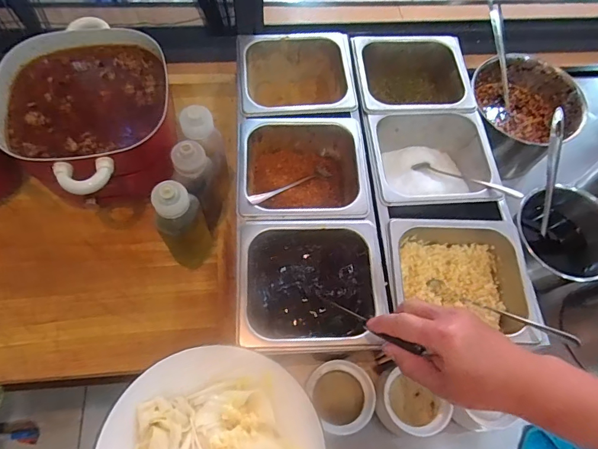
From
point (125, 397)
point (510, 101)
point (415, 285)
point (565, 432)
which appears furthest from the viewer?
point (510, 101)

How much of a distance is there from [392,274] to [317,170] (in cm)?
21.7

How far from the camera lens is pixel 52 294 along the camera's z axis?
59.7 centimetres

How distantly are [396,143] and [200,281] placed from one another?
1.278 ft

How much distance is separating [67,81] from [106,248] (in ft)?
0.820

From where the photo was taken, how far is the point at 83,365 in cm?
55.3

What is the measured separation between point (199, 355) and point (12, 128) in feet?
1.380

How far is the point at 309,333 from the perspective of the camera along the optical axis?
0.517m

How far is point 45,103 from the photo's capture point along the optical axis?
1.913ft

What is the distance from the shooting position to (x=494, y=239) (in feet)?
1.831

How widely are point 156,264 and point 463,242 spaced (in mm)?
446

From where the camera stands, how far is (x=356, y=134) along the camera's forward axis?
597 millimetres

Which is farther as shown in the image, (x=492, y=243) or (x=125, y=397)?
(x=492, y=243)

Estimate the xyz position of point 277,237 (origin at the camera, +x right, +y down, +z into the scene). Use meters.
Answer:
(-0.027, 0.016, 0.533)

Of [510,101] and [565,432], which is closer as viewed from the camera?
[565,432]

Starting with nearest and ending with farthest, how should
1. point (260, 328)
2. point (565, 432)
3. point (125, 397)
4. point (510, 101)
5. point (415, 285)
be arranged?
point (565, 432), point (125, 397), point (260, 328), point (415, 285), point (510, 101)

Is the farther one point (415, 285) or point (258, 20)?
point (258, 20)

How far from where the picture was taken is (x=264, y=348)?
0.466 metres

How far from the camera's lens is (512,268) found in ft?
1.749

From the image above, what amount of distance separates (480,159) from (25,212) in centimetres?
69.7

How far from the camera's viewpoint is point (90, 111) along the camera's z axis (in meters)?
0.582

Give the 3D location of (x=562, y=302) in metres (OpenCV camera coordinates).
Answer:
(0.391, 0.117, 0.617)

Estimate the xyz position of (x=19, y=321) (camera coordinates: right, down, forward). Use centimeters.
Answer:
(-38.8, 13.5, 57.7)
